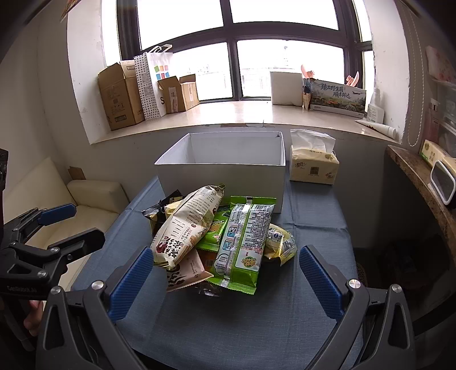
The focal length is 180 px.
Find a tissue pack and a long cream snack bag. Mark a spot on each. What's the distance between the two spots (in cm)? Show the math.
Tissue pack: pixel (314, 162), depth: about 41.0 cm
Long cream snack bag: pixel (182, 230), depth: about 23.7 cm
Difference across the image: about 32.3 cm
Depth difference = 41.0 - 23.7 = 17.3 cm
Straight-line distance = sqrt(difference across the image^2 + depth difference^2) = sqrt(32.3^2 + 17.3^2) = 36.6 cm
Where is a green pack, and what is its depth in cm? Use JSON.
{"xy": [235, 269], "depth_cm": 22.7}
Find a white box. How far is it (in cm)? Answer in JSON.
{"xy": [247, 176], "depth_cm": 33.9}
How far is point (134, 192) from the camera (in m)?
0.878
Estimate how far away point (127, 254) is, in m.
0.329
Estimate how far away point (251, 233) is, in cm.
24.9
